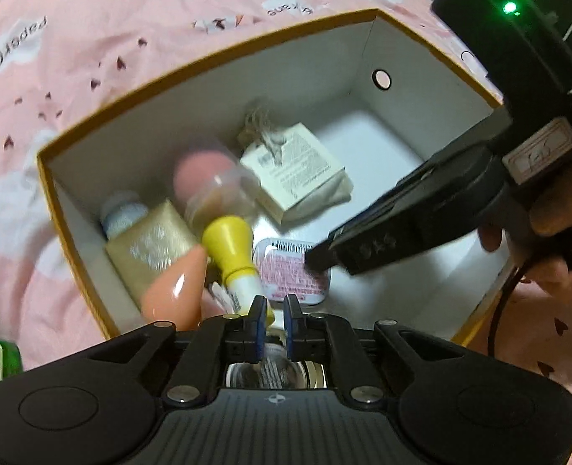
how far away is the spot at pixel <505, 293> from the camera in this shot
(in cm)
about 13.4cm
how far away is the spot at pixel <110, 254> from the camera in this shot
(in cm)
about 18.8cm
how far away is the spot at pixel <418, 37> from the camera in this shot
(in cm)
about 21.7cm
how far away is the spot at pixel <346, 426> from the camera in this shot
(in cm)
about 5.1cm
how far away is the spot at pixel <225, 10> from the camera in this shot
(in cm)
about 43.0cm
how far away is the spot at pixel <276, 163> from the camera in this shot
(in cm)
about 25.0cm
